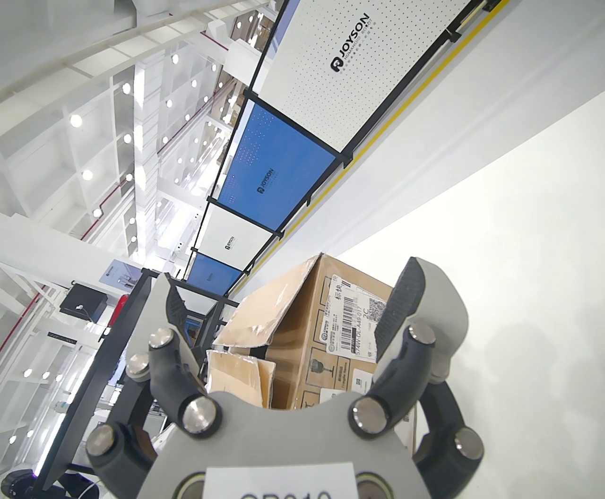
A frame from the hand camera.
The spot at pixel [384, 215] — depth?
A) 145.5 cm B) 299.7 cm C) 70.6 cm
A
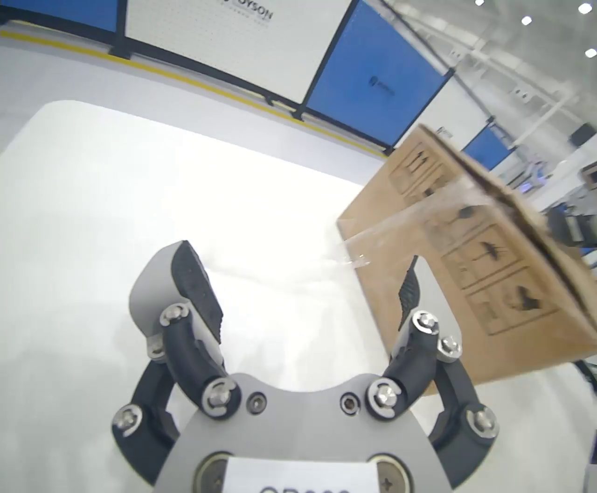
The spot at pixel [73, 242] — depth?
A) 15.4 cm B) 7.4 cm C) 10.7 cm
A
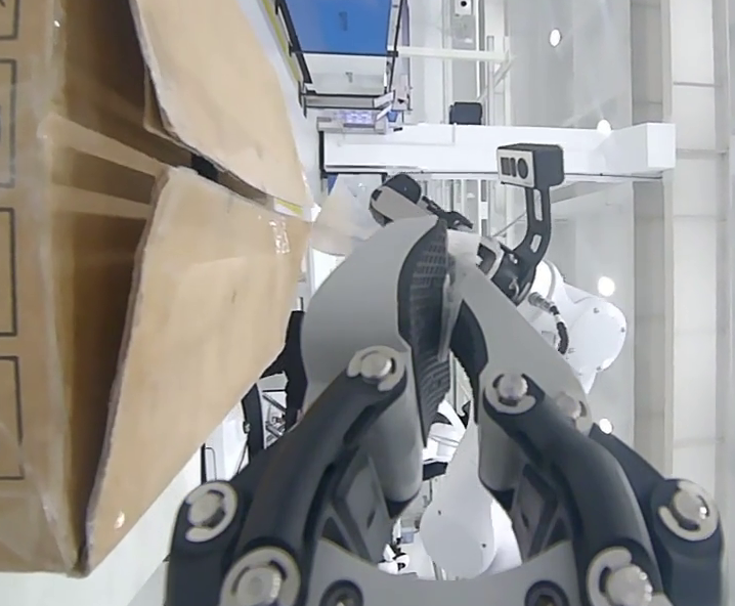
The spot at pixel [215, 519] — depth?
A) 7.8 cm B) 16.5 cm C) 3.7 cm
A
